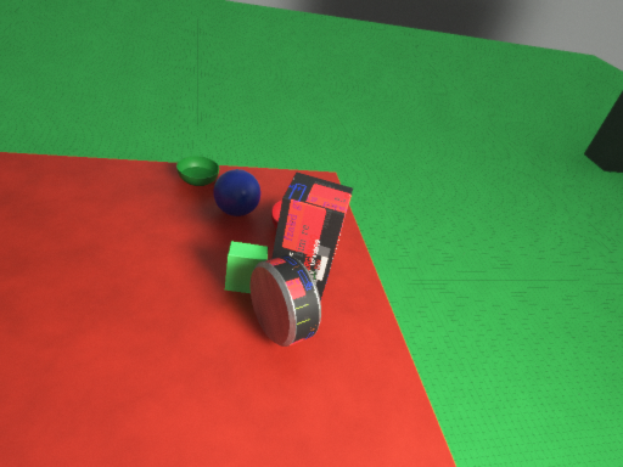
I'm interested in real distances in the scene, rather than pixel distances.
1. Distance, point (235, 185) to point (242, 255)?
128 millimeters
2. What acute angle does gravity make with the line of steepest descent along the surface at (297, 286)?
64°
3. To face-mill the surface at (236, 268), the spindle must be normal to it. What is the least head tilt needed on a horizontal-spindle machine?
0°
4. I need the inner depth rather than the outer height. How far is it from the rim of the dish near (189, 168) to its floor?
15 millimeters
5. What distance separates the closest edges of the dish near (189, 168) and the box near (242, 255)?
172 millimeters
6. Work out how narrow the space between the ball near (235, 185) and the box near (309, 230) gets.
82 millimeters
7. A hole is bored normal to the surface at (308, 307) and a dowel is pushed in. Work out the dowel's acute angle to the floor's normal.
55°
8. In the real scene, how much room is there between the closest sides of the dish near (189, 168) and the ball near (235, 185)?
32 millimeters
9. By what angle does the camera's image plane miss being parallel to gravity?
38°
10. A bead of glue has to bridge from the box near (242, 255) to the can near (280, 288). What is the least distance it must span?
6 millimeters
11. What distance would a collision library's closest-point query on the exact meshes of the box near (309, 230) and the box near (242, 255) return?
5 millimeters
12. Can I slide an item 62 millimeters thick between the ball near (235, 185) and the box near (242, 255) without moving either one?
yes
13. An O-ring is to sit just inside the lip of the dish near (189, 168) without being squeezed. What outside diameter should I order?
56 millimeters
